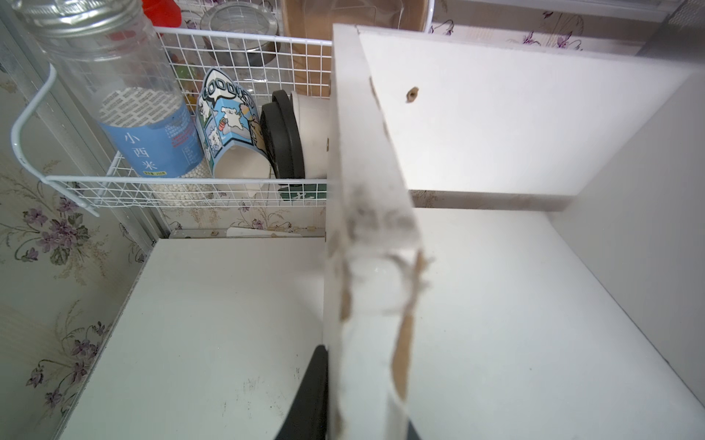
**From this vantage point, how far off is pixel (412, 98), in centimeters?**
12.3 cm

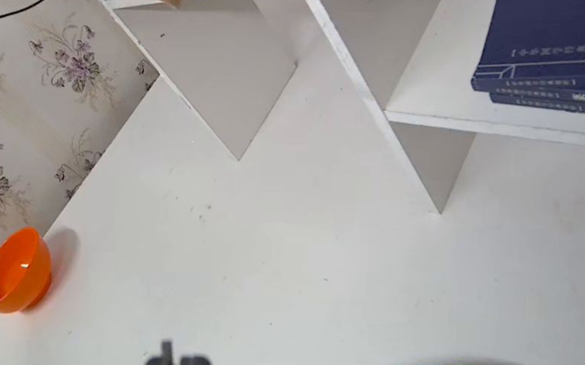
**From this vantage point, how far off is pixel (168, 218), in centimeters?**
62.1 cm

